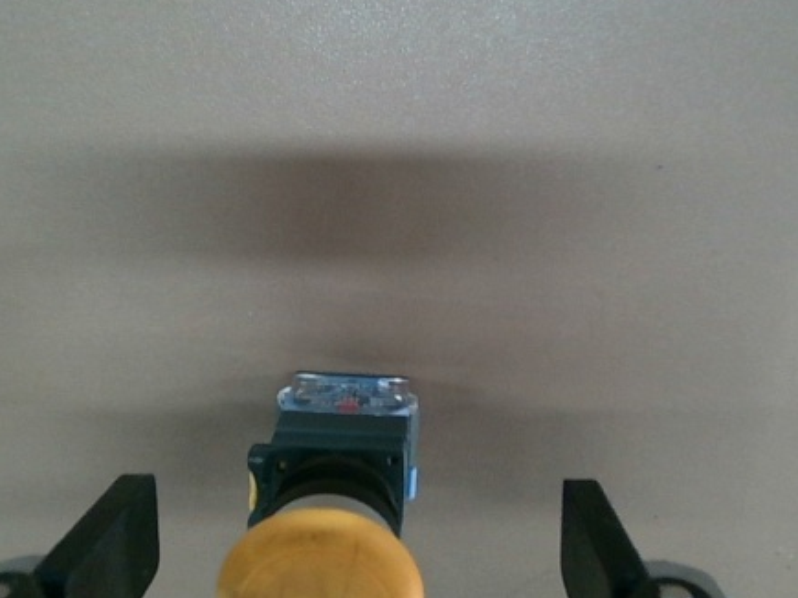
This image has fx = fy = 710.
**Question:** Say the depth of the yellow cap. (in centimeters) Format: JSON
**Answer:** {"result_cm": 12.9}

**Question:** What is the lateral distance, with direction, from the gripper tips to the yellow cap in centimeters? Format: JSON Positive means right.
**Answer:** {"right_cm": -0.6}

